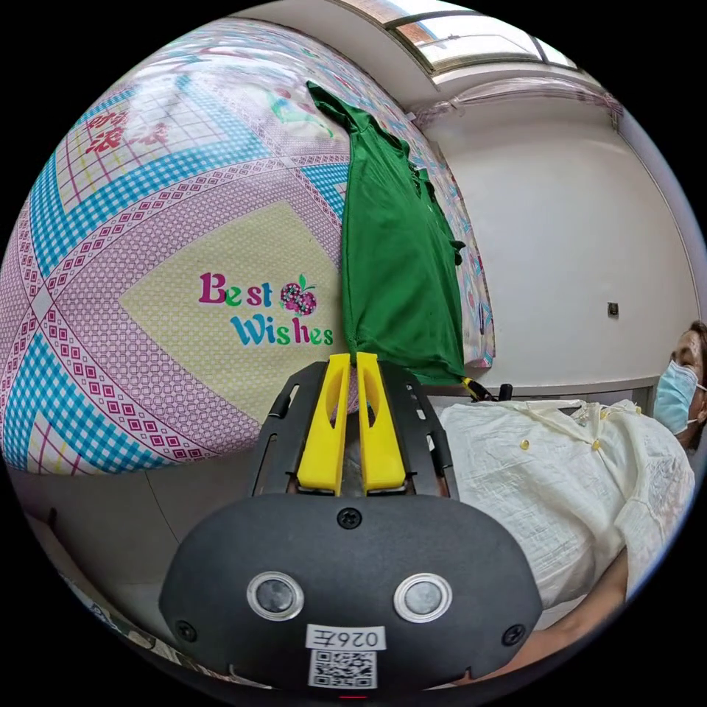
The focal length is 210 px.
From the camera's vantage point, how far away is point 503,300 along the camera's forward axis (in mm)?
1270

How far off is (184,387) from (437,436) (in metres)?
0.152

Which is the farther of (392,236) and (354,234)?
(392,236)

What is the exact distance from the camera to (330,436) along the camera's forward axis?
0.075 m

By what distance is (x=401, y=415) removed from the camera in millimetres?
84

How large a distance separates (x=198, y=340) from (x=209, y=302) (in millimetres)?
29

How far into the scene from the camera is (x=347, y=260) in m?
0.217

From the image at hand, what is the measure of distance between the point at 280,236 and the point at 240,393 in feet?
0.468

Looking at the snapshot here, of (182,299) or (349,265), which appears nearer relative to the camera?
(182,299)

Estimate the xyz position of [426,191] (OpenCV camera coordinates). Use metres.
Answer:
(0.252, -0.607, 0.573)

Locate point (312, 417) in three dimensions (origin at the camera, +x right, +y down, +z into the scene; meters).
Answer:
(-0.019, 0.024, 0.083)

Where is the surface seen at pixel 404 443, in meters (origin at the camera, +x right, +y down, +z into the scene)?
(0.018, 0.031, 0.073)

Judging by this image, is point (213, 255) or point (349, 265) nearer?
point (213, 255)

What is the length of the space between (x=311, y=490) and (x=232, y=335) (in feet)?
0.413

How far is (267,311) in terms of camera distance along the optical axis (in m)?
0.160

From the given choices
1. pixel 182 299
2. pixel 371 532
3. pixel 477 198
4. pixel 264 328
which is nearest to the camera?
pixel 371 532

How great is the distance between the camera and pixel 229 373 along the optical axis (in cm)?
13.4

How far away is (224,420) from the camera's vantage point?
0.128m

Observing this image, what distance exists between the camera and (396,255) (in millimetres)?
302

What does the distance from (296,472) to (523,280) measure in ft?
5.690

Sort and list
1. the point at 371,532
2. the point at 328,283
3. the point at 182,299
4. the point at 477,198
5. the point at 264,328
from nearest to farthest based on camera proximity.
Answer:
1. the point at 371,532
2. the point at 182,299
3. the point at 264,328
4. the point at 328,283
5. the point at 477,198

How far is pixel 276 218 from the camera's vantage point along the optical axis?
0.529 feet

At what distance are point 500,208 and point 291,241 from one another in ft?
6.192
